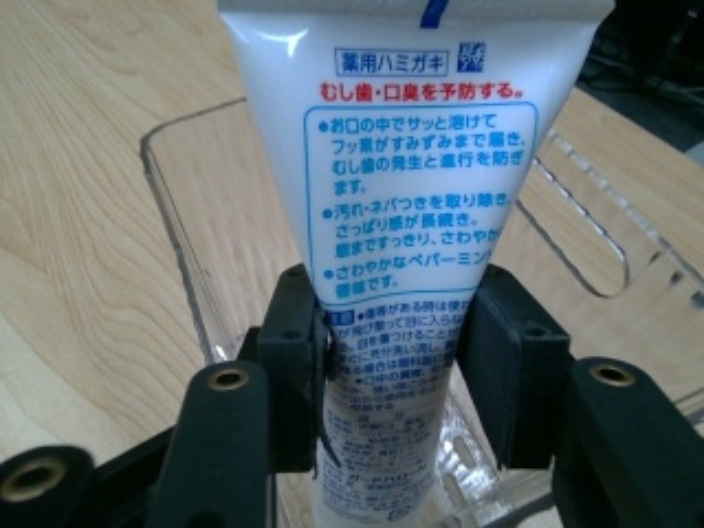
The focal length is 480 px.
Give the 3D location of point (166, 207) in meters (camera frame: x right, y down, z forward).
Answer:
(-0.044, -0.013, 0.113)

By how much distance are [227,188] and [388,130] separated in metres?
0.075

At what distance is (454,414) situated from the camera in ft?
0.608

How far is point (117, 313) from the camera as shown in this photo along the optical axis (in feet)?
0.663

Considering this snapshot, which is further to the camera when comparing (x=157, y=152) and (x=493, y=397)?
(x=157, y=152)

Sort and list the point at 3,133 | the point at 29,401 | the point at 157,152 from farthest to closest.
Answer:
the point at 3,133 > the point at 29,401 > the point at 157,152

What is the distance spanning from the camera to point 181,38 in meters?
0.326

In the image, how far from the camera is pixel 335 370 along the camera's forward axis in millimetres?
87

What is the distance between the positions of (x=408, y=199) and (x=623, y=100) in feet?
4.853

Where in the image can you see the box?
(634, 298)

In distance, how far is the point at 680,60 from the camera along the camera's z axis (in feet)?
4.431

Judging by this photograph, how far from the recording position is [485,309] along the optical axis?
0.267 ft

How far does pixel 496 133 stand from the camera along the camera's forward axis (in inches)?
2.78

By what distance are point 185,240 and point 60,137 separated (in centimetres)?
19.0

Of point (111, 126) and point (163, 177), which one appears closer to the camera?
point (163, 177)

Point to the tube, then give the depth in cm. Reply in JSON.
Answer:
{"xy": [416, 166], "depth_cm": 7.2}

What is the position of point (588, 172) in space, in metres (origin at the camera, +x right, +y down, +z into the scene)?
(0.128, -0.050, 0.258)

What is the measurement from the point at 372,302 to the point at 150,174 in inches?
2.45

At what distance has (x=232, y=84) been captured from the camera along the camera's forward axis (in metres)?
0.299
